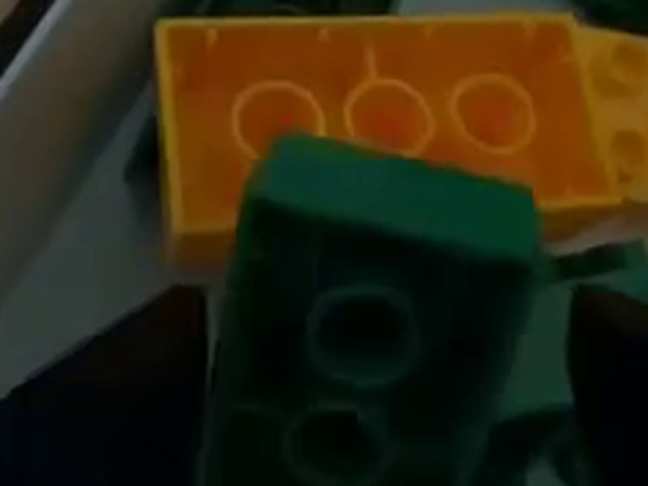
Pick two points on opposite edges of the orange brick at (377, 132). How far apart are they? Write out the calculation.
True size ≈ 6.3 cm
Endpoints: (163, 144), (596, 120)
Size in pixels = √((596 − 163)² + (144 − 120)²) = 434 px
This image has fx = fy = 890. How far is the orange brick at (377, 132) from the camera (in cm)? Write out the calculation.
Depth = focal length × true size ÷ size in pixels = 890 × 6.3 ÷ 434 = 12.9 cm
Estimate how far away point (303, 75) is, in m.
0.127
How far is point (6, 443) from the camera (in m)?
0.066
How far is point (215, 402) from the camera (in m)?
0.097
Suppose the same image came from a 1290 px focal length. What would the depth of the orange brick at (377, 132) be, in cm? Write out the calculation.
Depth = focal length × true size ÷ size in pixels = 1290 × 6.3 ÷ 434 = 18.7 cm
